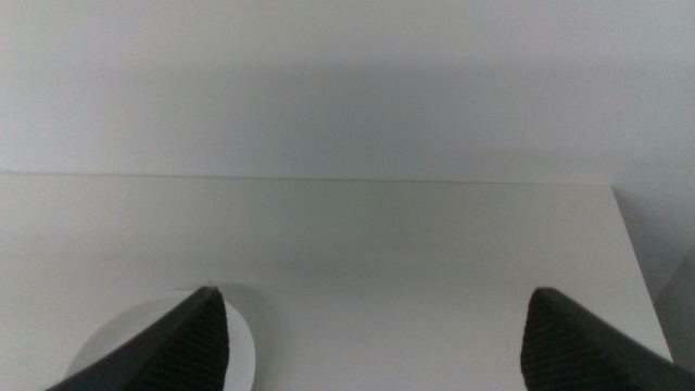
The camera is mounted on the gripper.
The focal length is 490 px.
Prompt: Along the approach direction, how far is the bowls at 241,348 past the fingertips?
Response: Around 31.8 cm

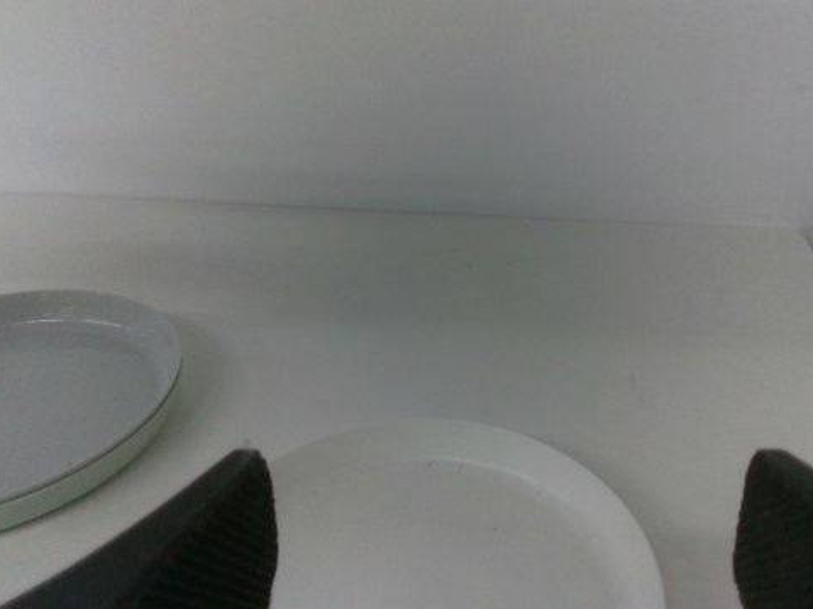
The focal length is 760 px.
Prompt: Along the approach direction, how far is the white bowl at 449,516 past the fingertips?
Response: Around 18.3 cm

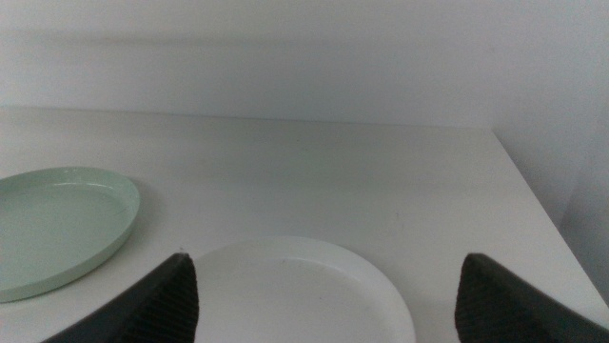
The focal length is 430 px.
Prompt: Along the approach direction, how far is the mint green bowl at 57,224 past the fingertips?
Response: Around 26.0 cm

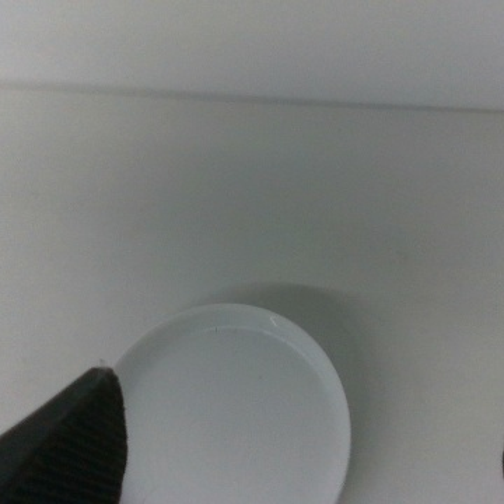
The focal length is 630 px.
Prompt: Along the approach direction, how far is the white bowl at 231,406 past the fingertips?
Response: Around 27.5 cm

